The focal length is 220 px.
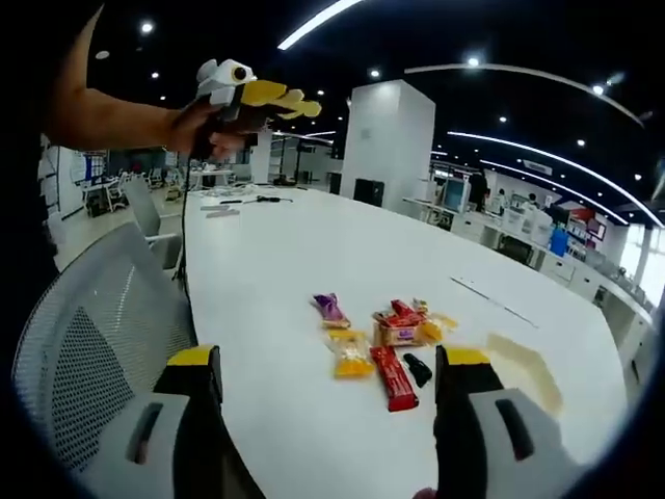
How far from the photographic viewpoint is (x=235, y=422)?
14.9cm

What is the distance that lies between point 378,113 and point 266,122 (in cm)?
323.4

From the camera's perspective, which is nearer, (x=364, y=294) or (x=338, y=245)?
(x=364, y=294)

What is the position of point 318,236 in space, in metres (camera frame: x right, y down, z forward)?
(-0.034, -0.052, 0.710)

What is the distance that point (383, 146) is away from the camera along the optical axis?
2772mm

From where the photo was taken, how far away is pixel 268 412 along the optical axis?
0.170m

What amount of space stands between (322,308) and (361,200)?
9.120 feet

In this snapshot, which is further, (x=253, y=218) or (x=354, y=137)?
(x=354, y=137)

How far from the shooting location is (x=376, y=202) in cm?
286.0

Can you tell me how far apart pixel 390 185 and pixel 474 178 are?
7.543ft

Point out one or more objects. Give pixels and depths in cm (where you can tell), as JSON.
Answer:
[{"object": "white table", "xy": [270, 270], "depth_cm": 45.1}, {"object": "grey mesh chair", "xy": [94, 353]}, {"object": "yellow packet", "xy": [350, 353], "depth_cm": 24.4}, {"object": "red-orange pack", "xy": [397, 324], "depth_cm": 30.9}, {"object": "purple wrapper", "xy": [333, 309], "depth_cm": 31.9}, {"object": "shallow beige tray", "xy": [525, 364]}]

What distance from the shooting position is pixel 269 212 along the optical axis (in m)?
0.955

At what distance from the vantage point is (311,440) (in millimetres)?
147

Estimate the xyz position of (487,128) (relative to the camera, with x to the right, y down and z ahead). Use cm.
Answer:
(347.3, -271.5, 325.3)

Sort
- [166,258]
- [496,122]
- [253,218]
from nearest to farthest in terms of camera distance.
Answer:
[253,218] → [166,258] → [496,122]

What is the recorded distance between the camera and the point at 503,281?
21.16 inches

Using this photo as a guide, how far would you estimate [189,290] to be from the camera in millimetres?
334

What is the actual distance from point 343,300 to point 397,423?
239 mm
